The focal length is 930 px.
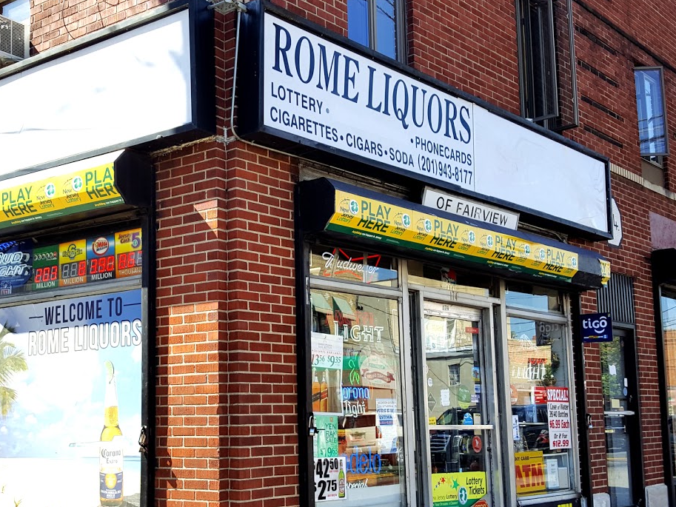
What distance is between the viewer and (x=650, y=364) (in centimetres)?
1283

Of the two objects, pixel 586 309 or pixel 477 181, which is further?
pixel 586 309

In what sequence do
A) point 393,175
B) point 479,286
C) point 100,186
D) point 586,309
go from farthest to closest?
1. point 586,309
2. point 479,286
3. point 393,175
4. point 100,186

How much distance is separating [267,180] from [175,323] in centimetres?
131

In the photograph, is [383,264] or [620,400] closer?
[383,264]

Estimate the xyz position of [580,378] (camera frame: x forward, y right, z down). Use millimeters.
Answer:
(11196, 2862, 1488)

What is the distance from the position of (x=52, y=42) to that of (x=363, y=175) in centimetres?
299

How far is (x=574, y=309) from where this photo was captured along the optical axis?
37.2ft

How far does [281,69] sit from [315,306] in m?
1.94

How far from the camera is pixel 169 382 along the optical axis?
6.91 m

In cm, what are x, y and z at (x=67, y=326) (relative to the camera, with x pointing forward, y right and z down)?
(783, -233, 63)

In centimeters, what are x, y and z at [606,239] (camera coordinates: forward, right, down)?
(1157, 326, -17)

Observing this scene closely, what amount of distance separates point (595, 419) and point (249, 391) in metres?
6.05

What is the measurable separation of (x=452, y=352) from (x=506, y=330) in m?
0.95

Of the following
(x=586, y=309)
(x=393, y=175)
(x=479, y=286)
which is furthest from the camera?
(x=586, y=309)

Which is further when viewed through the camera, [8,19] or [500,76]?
[500,76]

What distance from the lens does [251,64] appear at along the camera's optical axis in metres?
6.91

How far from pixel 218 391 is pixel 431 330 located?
3.03 meters

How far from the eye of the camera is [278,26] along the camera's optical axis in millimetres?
7087

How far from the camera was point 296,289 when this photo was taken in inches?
288

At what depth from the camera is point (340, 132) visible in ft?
24.9

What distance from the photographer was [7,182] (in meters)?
7.71

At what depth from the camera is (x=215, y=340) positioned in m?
6.66
